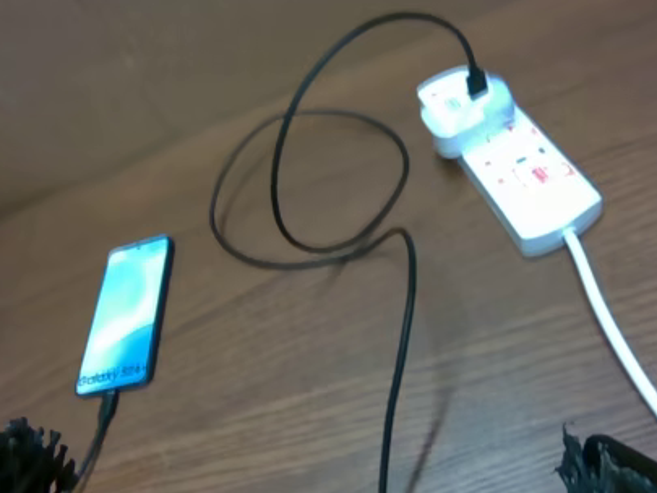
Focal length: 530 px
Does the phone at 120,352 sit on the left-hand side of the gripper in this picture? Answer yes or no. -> yes
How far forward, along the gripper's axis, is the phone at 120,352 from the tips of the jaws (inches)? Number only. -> 12.4
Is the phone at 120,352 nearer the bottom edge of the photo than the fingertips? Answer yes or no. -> no
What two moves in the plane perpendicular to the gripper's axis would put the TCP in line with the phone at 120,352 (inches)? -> left: 7.1, then down: 7.4
